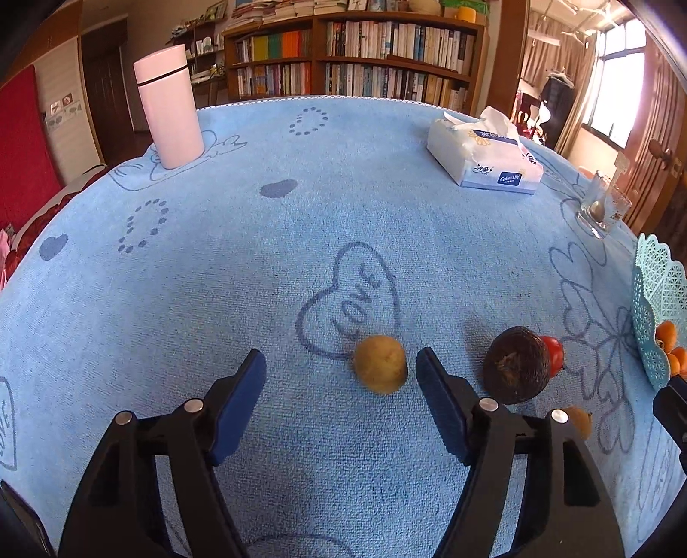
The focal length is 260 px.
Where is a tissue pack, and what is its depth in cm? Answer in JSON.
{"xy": [485, 150], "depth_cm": 21.5}
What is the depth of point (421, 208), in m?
0.21
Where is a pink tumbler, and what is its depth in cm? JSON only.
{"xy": [168, 107], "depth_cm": 20.3}
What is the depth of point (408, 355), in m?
0.13
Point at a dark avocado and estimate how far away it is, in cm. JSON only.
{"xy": [518, 365], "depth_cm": 10.5}
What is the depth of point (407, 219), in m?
0.20
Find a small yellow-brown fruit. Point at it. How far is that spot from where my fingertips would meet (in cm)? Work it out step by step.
Where the fingertips would meet: pixel (340, 351), depth ≈ 13.1 cm
Small yellow-brown fruit: pixel (380, 364), depth ≈ 11.0 cm
Ahead = object depth - fingertip depth = 11.0 - 13.1 = -2.1 cm
Right of the fingertips ≈ 1.8 cm
Down from the fingertips ≈ 0.0 cm
Distance = √(ahead² + right² + down²) = √((-2.1)² + 1.8² + 0.0²) = 2.8 cm
